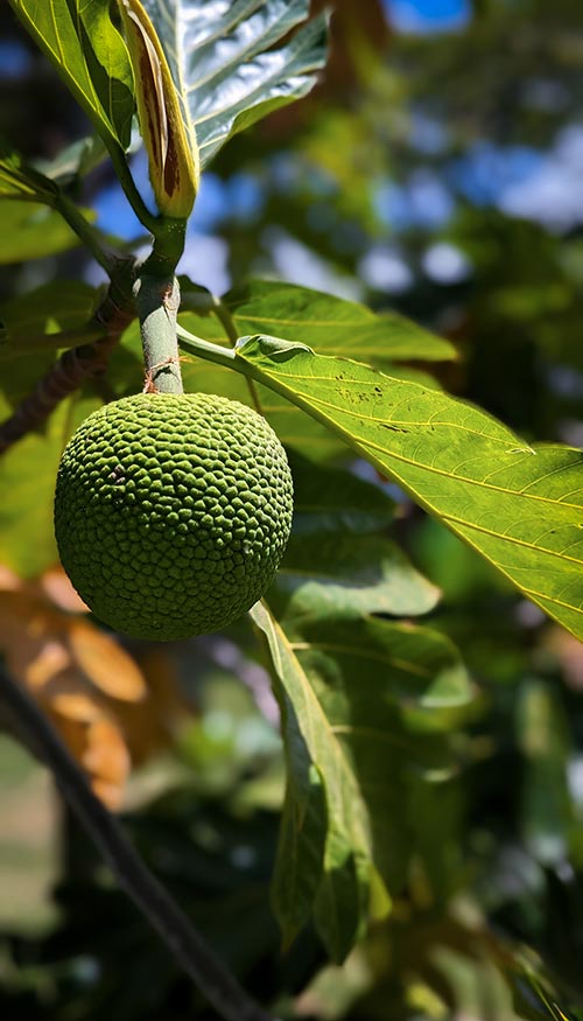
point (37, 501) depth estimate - 126 cm
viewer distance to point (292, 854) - 100 cm
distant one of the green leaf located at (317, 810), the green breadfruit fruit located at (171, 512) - The green leaf
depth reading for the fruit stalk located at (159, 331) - 84 cm
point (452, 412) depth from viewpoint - 84 cm
